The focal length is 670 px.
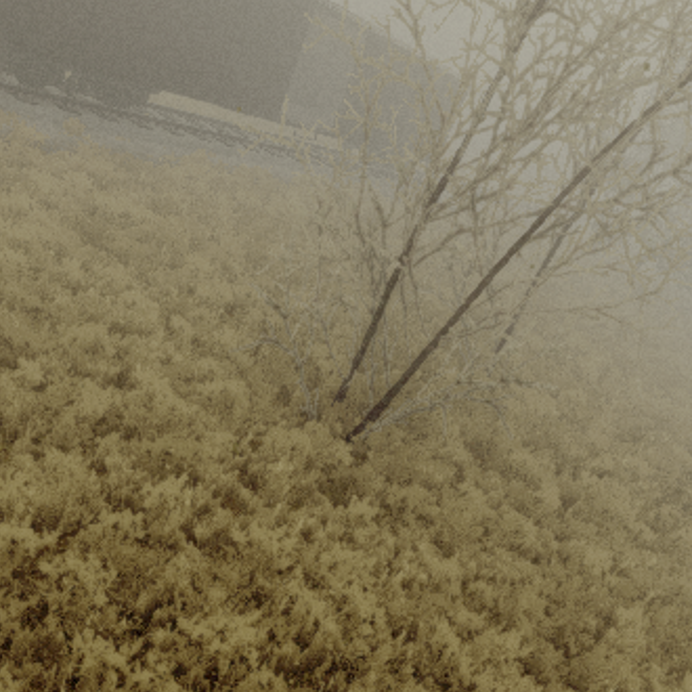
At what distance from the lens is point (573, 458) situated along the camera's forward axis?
11.7 meters

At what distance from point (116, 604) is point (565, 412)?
33.0 ft

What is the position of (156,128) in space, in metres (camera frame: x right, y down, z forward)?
(-5.02, -5.90, 19.35)

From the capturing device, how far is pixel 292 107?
25493 mm

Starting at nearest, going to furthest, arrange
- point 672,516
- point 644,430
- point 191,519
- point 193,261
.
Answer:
point 191,519
point 672,516
point 193,261
point 644,430

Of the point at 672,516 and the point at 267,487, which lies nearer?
the point at 267,487

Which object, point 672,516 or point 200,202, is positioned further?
point 200,202

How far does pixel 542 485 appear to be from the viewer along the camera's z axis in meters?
9.80

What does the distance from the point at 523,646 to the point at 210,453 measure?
3.94m

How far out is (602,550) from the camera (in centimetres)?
911

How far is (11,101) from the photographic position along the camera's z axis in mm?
15990

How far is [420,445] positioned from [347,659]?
430cm

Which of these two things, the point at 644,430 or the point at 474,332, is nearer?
the point at 474,332

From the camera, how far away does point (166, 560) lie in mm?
6576

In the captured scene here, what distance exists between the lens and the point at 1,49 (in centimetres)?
1722

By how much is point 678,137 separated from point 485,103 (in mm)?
26542

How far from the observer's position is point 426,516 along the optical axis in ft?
27.8

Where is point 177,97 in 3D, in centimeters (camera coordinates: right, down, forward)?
(-592, -900, 2569)

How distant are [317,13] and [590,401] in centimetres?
1832

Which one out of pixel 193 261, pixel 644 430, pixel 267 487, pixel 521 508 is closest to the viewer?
pixel 267 487

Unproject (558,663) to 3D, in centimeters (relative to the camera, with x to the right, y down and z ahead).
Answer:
(226, 334, 673)

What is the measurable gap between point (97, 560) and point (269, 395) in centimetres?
386
